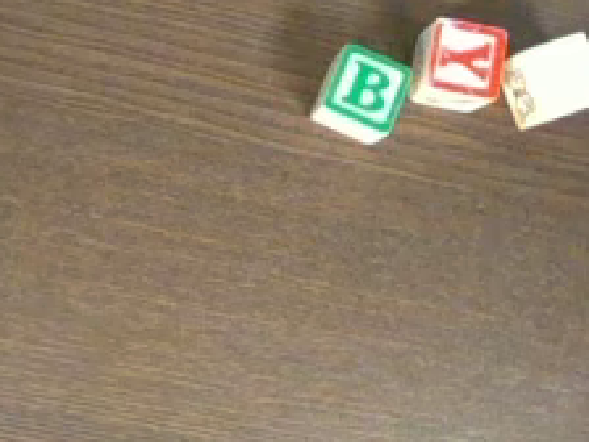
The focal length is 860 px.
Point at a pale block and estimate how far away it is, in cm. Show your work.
Position in the image: (553, 80)
Edge pixels: (540, 44), (564, 117)
Apparent span = √((564 - 540)² + (117 - 44)²) = 77 px
Actual span ≈ 3.1 cm
Distance = focal length × actual span / apparent span = 860 × 3.1 / 77 = 34.6 cm
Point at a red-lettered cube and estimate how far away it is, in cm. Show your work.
Position in the image: (456, 59)
Edge pixels: (413, 56), (501, 74)
Apparent span = √((501 - 413)² + (74 - 56)²) = 90 px
Actual span ≈ 3.6 cm
Distance = focal length × actual span / apparent span = 860 × 3.6 / 90 = 34.4 cm
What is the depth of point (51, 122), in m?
0.378
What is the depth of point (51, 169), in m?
0.375
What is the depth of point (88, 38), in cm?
38.4
